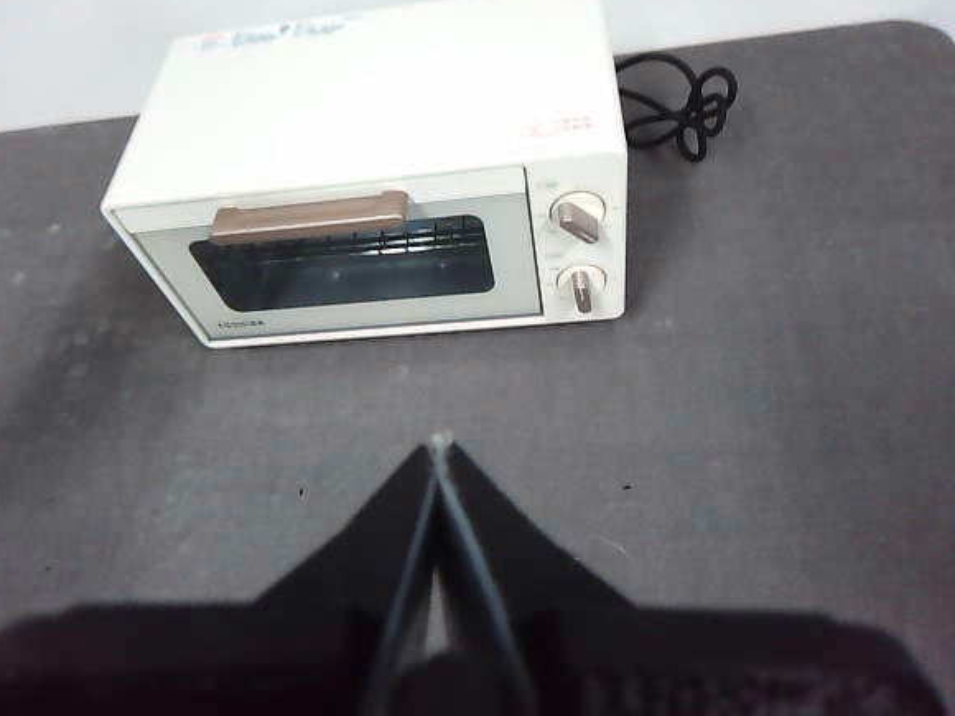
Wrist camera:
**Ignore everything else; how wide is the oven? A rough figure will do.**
35 cm

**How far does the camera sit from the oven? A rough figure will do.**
52 cm

